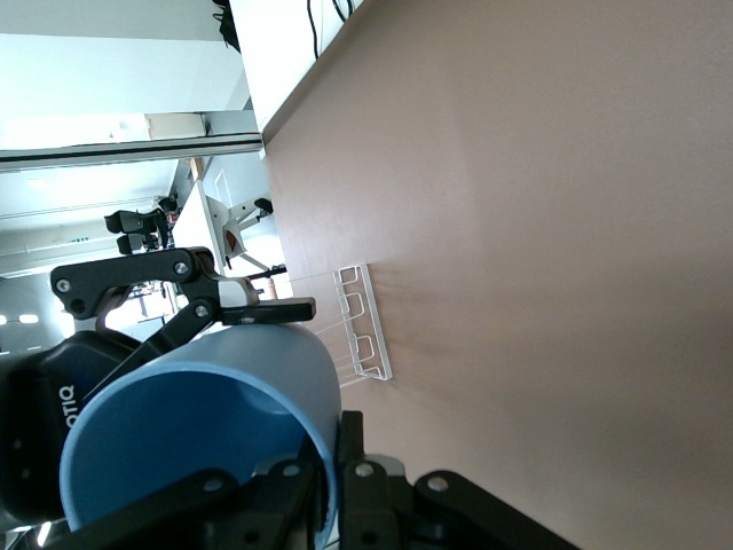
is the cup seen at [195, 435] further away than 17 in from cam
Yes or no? No
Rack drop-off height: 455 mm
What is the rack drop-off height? 455 mm
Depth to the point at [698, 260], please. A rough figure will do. Around 14 in
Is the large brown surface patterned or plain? It looks plain, with no printed pattern.
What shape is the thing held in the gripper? It is a hollow cylinder with a round opening.
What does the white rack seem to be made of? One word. Metal
